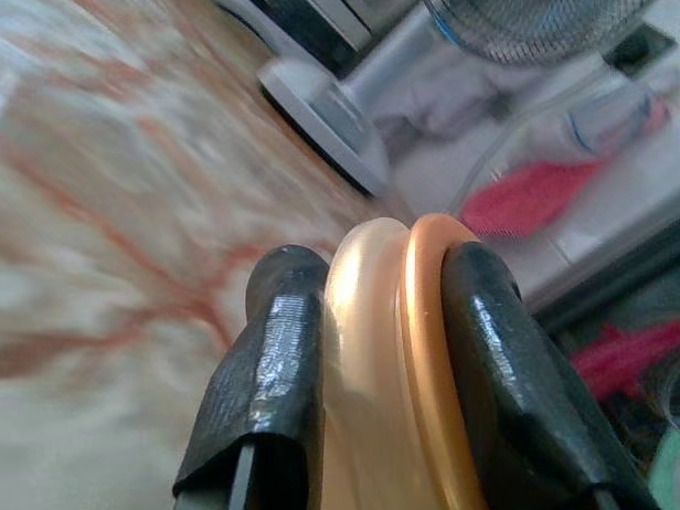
Estimate the camera's range to the plate located at (411, 363).
approx. 7.0 centimeters
depth from camera for the spot at pixel (477, 349)
approx. 6.4 centimeters
Please tell me the depth of the spot at pixel (331, 121) as seen from the camera.
approx. 56.8 centimeters
